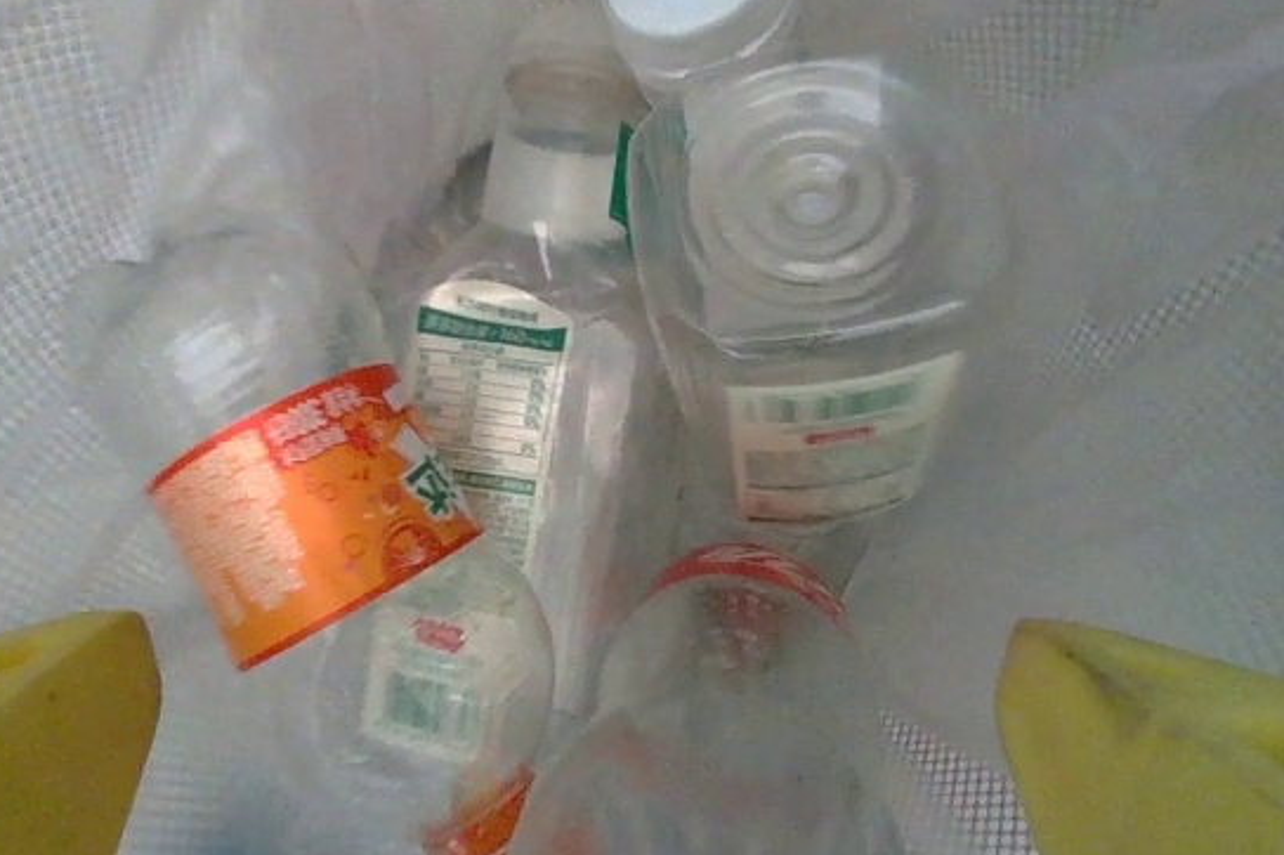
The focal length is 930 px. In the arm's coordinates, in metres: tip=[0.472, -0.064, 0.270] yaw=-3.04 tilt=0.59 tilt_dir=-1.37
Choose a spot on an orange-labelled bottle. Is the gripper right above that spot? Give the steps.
Orange-labelled bottle: at (300, 506)
Where the gripper would land: (612, 533)
Error right in the image ~ -0.054 m
Error up in the image ~ 0.010 m
Image right, in the arm's axes = (cos(yaw), sin(yaw)) = (cos(-3.04), sin(-3.04)) = (-0.995, -0.101)
Image up, in the arm's axes = (-sin(yaw), cos(yaw)) = (0.101, -0.995)
Move = error right * image right + error up * image up = -0.054 * (-0.995, -0.101) + 0.010 * (0.101, -0.995) = (0.055, -0.004) m
Target = tip + move = (0.472, -0.064) + (0.055, -0.004) = (0.527, -0.068) m
Length of the move = sqrt(0.055**2 + (-0.004)**2) = 0.055 m
Lined up (within 0.02 m)? 0.055 >= 0.02, so no
